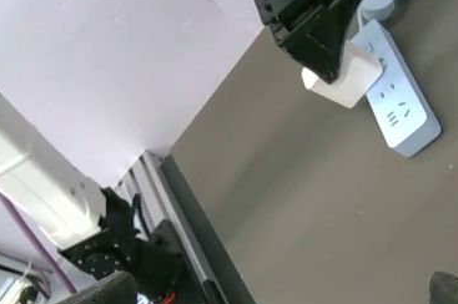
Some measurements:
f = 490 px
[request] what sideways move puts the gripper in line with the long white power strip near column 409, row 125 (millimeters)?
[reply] 106 millimeters right
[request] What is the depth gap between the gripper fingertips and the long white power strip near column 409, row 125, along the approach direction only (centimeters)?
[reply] 25.7 centimeters
